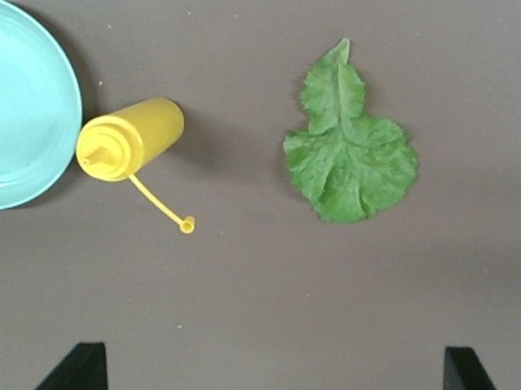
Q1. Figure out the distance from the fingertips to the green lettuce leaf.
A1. The gap is 0.384 m.

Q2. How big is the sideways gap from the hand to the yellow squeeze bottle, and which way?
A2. I'd say 0.124 m left.

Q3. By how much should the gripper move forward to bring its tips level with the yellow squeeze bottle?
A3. The yellow squeeze bottle: 0.236 m.

